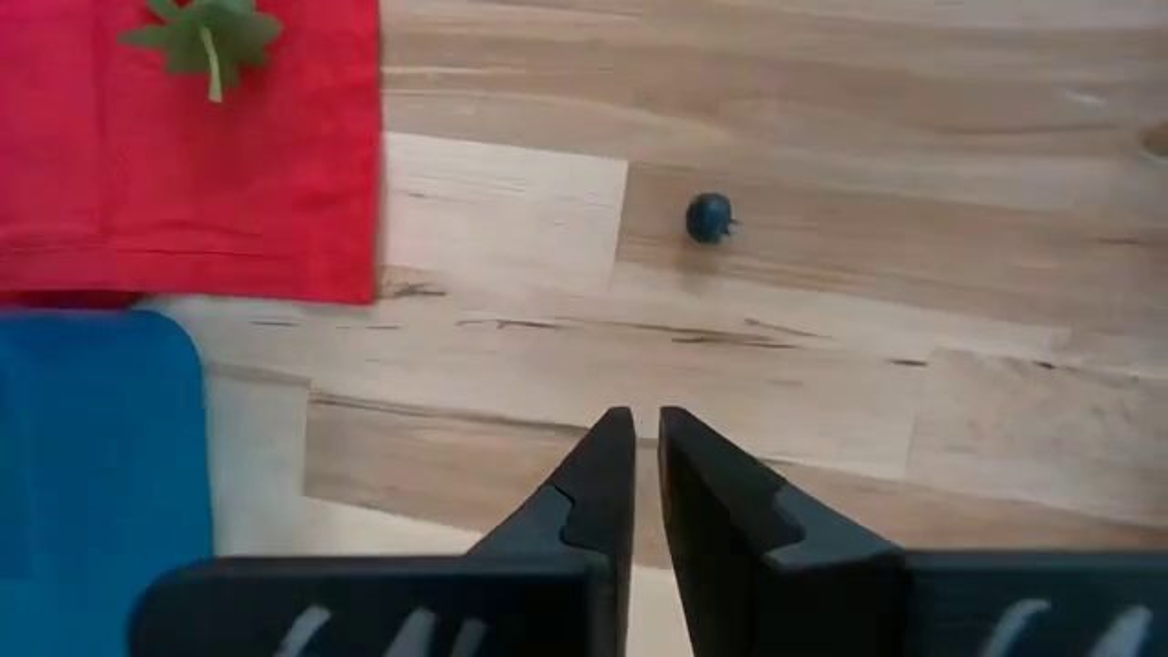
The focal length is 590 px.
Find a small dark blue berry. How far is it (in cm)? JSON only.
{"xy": [712, 212], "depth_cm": 17.6}
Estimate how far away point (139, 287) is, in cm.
21.0
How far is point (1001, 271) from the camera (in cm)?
17.9
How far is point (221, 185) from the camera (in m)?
0.207
